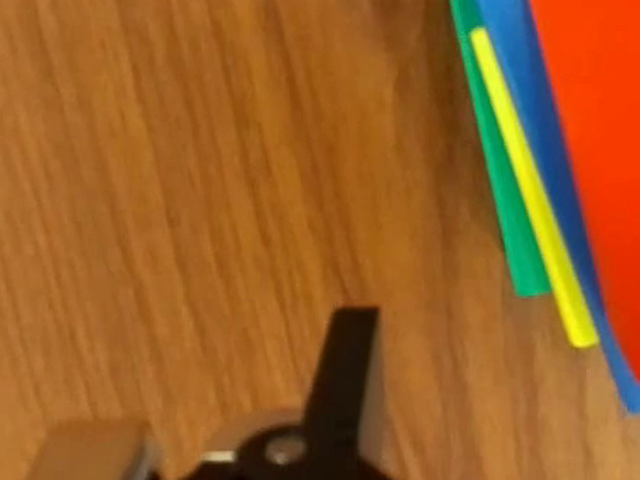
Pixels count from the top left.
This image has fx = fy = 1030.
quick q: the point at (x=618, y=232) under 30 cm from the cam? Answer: Yes
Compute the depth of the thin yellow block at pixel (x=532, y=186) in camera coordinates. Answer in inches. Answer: 7.2 in from the camera.
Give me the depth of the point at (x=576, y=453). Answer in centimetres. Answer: Around 23.9 cm.
